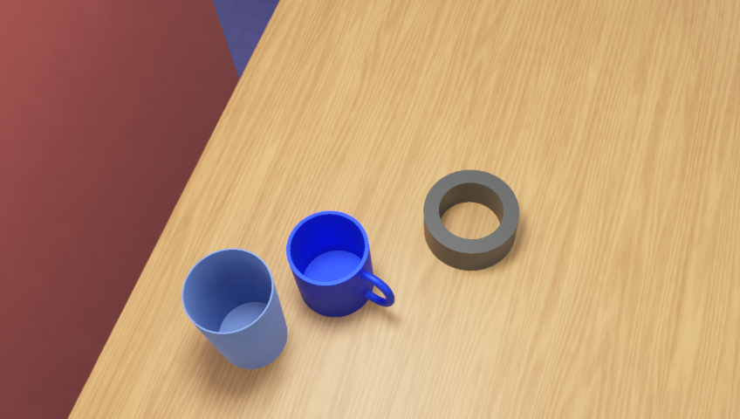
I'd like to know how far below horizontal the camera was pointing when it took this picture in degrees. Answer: 61 degrees
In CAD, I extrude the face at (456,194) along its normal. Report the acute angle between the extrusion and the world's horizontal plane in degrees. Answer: 0 degrees
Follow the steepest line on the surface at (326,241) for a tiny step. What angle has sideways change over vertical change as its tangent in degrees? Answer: 0 degrees
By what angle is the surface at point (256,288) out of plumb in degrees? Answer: 3 degrees
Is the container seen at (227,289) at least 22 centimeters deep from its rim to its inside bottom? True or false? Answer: false
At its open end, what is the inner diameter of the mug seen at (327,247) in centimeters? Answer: 8 centimeters
